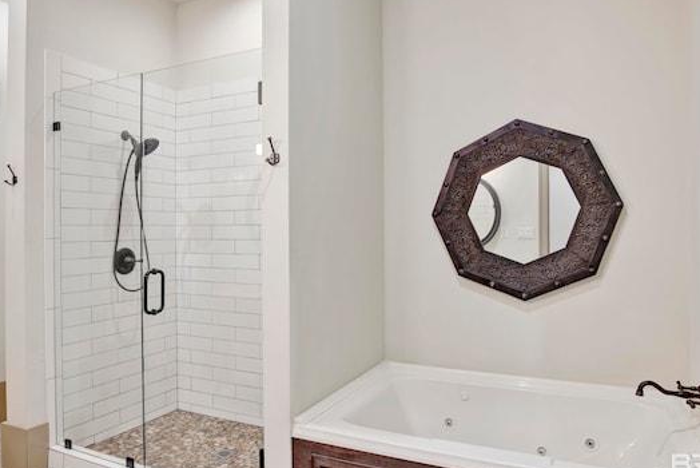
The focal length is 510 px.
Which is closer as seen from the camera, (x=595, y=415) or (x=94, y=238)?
(x=595, y=415)

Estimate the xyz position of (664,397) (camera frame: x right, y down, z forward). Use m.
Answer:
(1.32, 0.69, 2.19)

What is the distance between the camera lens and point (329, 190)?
2.22 m

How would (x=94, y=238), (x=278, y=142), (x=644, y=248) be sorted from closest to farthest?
(x=278, y=142) → (x=644, y=248) → (x=94, y=238)

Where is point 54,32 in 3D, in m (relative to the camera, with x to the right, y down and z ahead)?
(-1.55, -1.05, 2.59)

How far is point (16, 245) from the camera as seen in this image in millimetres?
2489

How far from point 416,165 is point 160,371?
5.91 ft

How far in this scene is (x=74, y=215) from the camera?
265 cm

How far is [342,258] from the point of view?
92.0 inches

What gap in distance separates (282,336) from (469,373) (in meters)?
1.09

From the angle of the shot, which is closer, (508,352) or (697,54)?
(697,54)

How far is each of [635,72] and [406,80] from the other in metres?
1.06

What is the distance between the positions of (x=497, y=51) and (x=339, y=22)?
807 millimetres

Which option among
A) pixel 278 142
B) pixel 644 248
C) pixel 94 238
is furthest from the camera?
pixel 94 238

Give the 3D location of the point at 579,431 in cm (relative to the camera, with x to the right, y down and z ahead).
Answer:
(99, 85, 225)

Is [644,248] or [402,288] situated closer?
[644,248]

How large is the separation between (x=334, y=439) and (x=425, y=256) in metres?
1.14

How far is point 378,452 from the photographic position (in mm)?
1786

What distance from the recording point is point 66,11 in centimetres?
266

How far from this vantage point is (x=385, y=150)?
2777 millimetres

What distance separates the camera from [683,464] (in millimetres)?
1714

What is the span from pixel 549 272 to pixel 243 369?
1.59m

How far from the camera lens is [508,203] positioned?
2.50 meters
